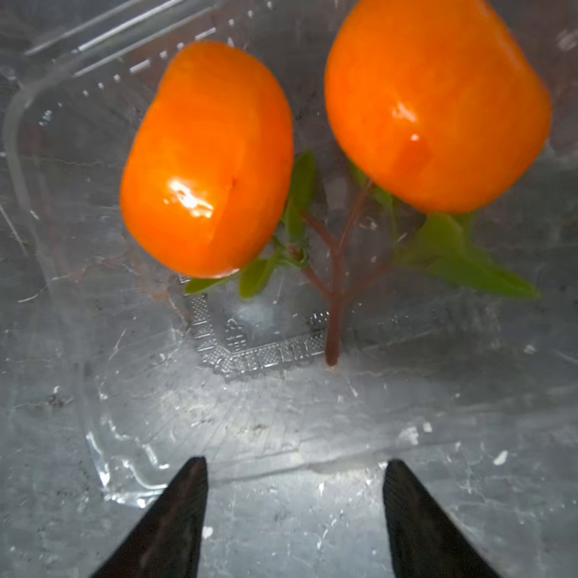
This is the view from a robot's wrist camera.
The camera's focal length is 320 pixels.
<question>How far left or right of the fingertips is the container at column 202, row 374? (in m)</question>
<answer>It comes to 0.048 m left.</answer>
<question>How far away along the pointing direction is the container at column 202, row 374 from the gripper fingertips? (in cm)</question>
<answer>6.1 cm more.</answer>
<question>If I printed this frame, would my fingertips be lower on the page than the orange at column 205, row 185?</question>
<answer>Yes.</answer>
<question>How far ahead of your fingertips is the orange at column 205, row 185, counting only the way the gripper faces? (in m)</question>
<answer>About 0.025 m along the axis.</answer>
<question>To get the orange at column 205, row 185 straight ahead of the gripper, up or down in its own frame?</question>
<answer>It's up.</answer>
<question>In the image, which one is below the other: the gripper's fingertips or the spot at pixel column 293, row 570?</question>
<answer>In the image, the spot at pixel column 293, row 570 is below the gripper's fingertips.</answer>
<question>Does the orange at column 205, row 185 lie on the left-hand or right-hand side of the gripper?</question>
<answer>Left!</answer>
